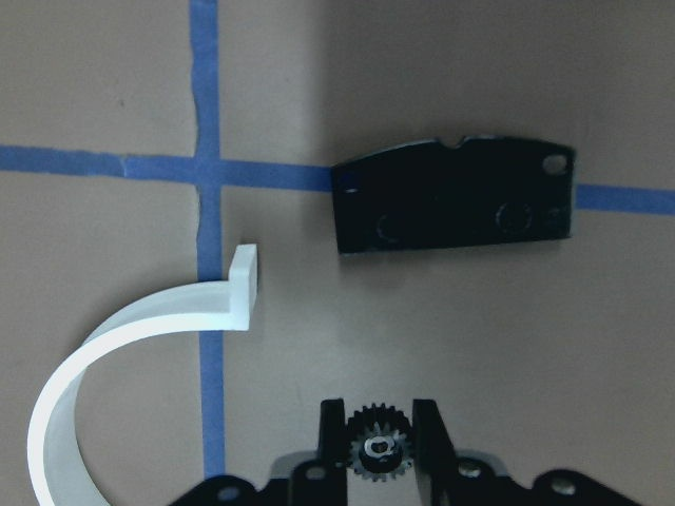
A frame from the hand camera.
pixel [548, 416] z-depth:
22 cm
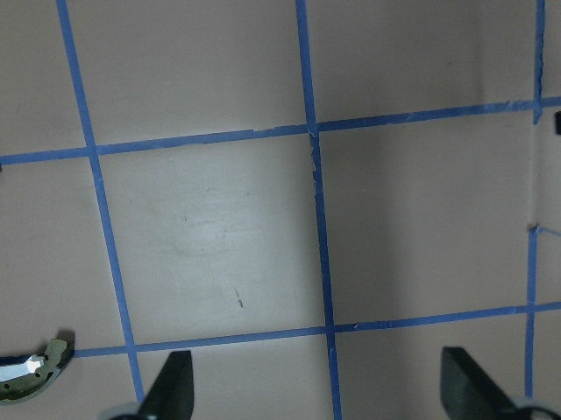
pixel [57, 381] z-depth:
50 cm
